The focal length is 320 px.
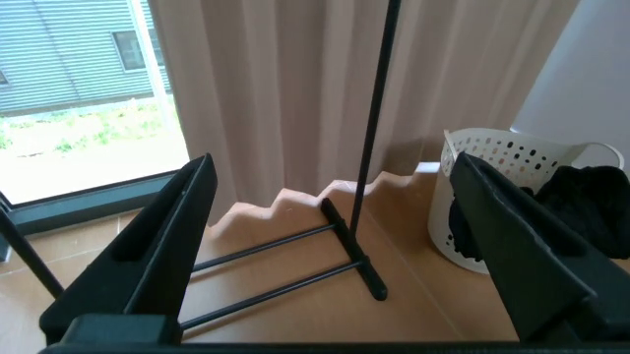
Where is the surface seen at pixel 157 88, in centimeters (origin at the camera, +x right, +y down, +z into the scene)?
(-47.8, -27.6, 99.3)

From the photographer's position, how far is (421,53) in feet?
3.311

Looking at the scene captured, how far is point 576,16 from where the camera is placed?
1154 mm

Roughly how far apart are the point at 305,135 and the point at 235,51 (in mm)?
352

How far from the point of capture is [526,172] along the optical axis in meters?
1.067

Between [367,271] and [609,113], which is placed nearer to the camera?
[367,271]

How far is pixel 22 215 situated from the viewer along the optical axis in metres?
1.027

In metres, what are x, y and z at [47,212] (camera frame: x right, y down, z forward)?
(-0.863, 0.119, 1.039)

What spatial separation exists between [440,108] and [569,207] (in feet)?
1.835

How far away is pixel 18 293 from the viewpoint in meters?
0.892

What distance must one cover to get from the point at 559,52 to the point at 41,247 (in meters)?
1.956

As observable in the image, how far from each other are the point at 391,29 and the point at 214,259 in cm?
79.3

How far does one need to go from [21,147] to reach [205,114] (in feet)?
1.950

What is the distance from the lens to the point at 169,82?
759 mm

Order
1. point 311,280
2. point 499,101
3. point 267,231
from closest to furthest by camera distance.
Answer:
point 311,280 < point 267,231 < point 499,101

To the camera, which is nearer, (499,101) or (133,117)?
(133,117)

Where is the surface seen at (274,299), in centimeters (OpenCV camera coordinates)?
(-10.9, 35.1, 91.8)

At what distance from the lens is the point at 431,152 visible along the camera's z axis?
4.378 ft

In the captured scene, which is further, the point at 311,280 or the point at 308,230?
the point at 308,230

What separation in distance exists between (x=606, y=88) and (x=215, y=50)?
1.317 m

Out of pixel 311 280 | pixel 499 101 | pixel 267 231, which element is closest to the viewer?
pixel 311 280

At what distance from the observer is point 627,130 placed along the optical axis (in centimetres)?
109.4

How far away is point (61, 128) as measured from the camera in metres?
0.962
